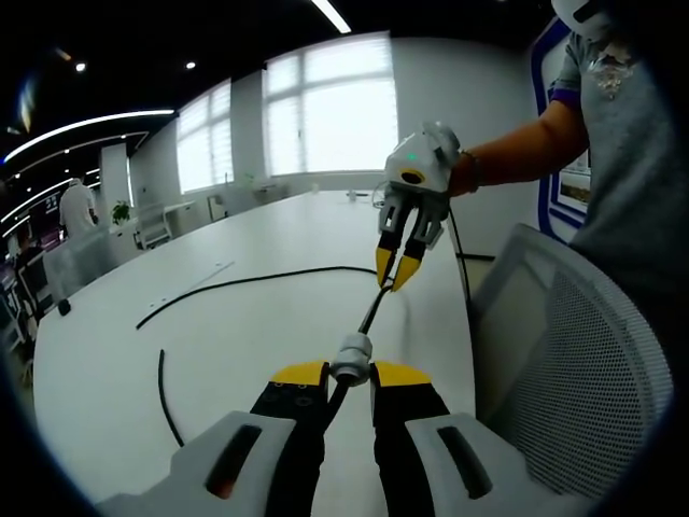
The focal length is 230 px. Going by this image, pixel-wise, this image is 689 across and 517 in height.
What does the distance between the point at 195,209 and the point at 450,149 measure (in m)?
3.814

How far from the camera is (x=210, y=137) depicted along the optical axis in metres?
3.040

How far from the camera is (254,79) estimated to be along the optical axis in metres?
2.385

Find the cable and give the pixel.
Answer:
(373, 309)

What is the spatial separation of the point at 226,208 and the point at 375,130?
1.786 meters

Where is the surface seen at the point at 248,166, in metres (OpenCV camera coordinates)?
(-1.480, -1.385, 2.931)

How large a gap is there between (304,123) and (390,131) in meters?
1.115

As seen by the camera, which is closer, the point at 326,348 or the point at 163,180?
the point at 326,348

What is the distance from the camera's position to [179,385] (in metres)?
0.203

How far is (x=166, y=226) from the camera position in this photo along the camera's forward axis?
7.839 ft

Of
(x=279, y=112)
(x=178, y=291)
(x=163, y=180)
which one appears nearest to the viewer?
(x=178, y=291)

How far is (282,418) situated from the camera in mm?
60

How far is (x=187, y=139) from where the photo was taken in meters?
3.259

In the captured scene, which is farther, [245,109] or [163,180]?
[163,180]

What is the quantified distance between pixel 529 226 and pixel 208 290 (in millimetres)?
619

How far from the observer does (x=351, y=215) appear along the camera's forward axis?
3.401 ft

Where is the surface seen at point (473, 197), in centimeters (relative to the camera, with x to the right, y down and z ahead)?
(132.0, -66.2, 209.1)

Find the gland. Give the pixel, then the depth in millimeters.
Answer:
(351, 355), 114 millimeters

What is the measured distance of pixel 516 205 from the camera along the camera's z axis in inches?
75.14
